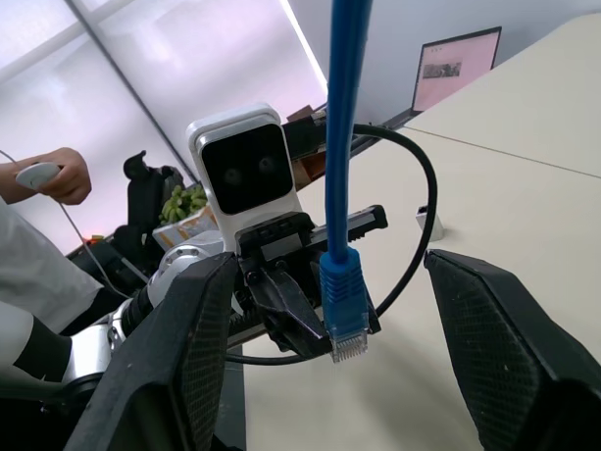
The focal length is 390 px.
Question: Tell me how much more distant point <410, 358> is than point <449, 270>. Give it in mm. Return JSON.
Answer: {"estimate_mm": 221}

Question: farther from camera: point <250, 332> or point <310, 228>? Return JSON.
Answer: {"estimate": "point <250, 332>"}

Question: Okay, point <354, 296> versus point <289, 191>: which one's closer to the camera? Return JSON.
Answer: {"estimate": "point <354, 296>"}

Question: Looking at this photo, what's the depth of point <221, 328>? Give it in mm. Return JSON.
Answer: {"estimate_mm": 81}

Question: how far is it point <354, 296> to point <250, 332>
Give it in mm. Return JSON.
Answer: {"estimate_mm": 193}

